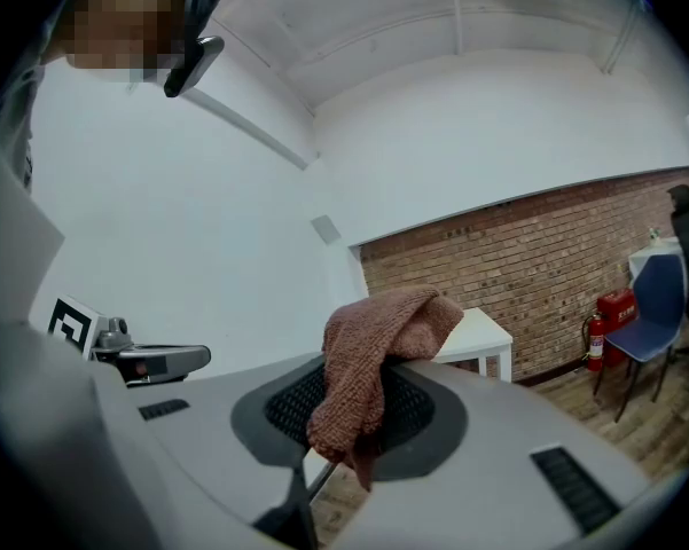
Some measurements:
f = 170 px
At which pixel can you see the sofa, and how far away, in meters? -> No sofa in this image.
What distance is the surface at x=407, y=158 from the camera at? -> 1.139 m.
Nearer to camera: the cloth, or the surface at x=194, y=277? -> The cloth.
